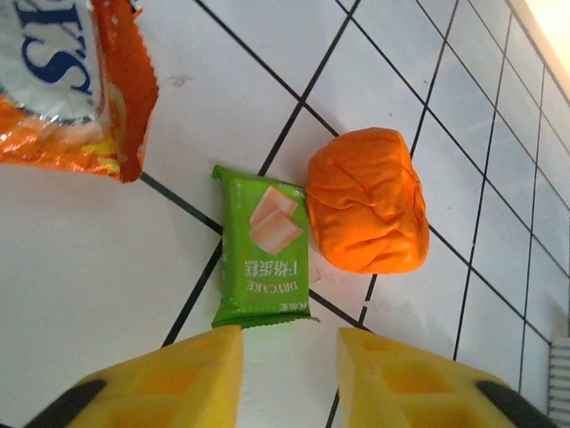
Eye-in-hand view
Prompt: True or false: from the camera, it is false that the green Drycake packet seen at (263, 259) is right of the red-orange snack packet seen at (71, 80)?
Response: False.

Prompt: Would turning the camera to the right make the red-orange snack packet seen at (71, 80) drift toward the edge of the frame?
Response: Yes.

Prompt: If the photo were a map with north at the top, would the green Drycake packet seen at (263, 259) be north of the red-orange snack packet seen at (71, 80)?
Response: No.

